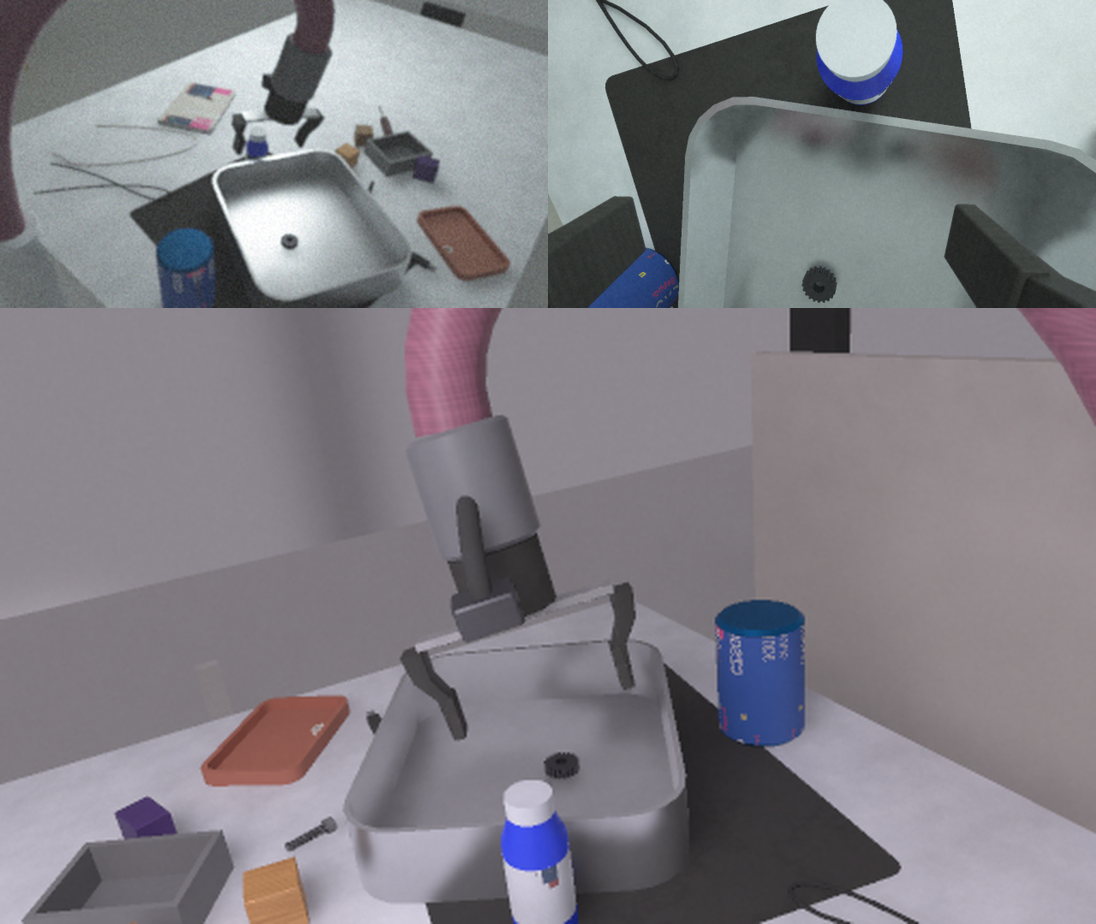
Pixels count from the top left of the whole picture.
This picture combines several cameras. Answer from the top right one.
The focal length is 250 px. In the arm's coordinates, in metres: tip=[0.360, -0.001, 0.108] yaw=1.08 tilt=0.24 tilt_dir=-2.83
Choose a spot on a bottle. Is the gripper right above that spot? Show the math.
Bottle: at (858, 49)
Going straight down, the gripper lands at: (835, 164)
Offset right in the image ≈ 0.020 m
Offset up in the image ≈ 0.065 m
Image right, in the arm's axes = (cos(yaw), sin(yaw)) = (cos(1.08), sin(1.08)) = (0.471, 0.882)
Image up, in the arm's axes = (-sin(yaw), cos(yaw)) = (-0.882, 0.471)
Move = offset right × image right + offset up × image up = 0.020 × (0.471, 0.882) + 0.065 × (-0.882, 0.471) = (-0.048, 0.048) m
New position = tip + move = (0.360, -0.001) + (-0.048, 0.048) = (0.312, 0.047) m
Length of the move = √((-0.048)² + 0.048²) = 0.068 m
Lined up (within 0.02 m)? 0.068 ≥ 0.02, so no
